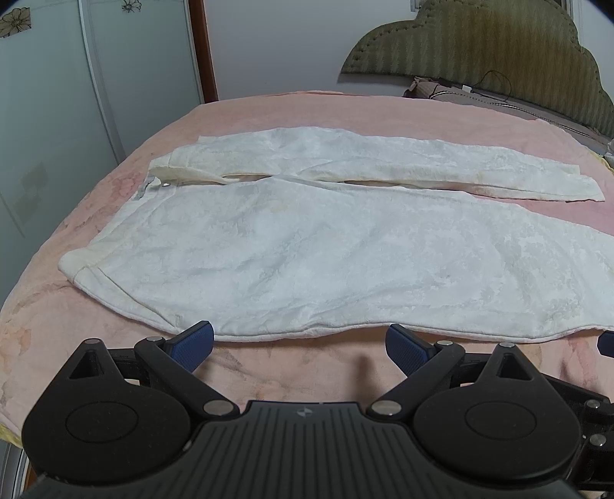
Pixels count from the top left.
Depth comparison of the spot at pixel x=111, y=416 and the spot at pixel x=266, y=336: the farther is the spot at pixel x=266, y=336.
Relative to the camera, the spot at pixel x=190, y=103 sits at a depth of 48 inches.
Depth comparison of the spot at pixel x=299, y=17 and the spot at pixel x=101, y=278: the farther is the spot at pixel x=299, y=17.
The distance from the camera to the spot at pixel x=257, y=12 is 41 inches.
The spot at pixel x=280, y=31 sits 44 inches from the camera.
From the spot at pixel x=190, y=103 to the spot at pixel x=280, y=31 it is 23 inches.
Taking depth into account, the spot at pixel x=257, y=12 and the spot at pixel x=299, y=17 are 9 inches apart.
